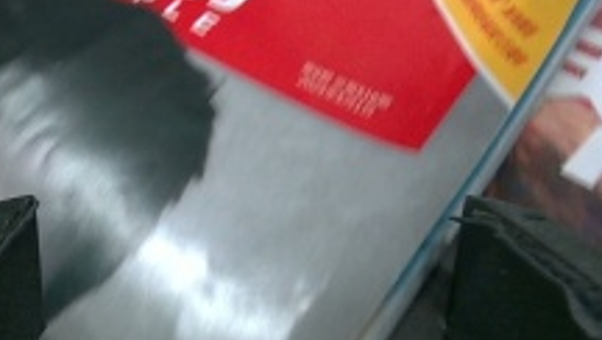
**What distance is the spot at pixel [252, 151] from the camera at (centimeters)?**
Approximately 11.0 centimeters.

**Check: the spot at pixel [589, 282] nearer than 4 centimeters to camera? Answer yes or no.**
No.

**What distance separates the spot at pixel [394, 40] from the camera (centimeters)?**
Approximately 13.4 centimeters.

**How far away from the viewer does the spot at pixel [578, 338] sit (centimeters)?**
Approximately 7.2 centimeters.

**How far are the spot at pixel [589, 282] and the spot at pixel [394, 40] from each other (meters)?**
Approximately 0.073 meters.

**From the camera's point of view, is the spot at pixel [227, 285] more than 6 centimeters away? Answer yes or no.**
Yes.

